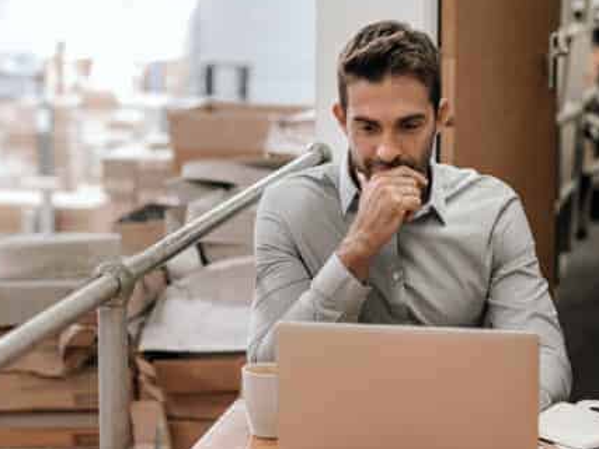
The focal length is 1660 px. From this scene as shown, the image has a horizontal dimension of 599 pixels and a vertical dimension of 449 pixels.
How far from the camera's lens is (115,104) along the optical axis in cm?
1265

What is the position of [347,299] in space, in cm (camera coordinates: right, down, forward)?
(7, 12, 262)

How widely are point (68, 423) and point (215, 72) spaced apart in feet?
38.1

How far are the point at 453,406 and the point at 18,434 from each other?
230 cm

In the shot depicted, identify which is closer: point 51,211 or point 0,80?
point 51,211

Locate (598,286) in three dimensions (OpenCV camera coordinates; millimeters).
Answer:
(1493, 310, 8506)

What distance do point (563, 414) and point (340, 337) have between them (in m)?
0.53

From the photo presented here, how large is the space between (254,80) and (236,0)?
0.83m

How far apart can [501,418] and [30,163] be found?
33.9 ft

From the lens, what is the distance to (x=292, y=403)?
214cm

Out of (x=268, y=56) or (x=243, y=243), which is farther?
(x=268, y=56)

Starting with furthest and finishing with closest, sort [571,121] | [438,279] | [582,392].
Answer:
1. [571,121]
2. [582,392]
3. [438,279]

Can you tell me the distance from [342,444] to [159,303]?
226 cm

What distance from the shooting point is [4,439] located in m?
4.18

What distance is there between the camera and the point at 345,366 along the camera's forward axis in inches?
82.8

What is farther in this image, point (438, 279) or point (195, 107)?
point (195, 107)

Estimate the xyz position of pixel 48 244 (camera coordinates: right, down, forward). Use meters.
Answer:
(-0.68, 0.06, 4.44)

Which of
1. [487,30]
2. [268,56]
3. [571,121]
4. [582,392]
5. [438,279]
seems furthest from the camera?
[268,56]

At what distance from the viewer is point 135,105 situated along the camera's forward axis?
41.7 feet

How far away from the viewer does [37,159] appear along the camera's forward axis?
12.1 metres

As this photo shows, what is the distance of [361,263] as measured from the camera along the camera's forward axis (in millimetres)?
2633

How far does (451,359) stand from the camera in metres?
2.07

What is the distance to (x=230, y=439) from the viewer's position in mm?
2417
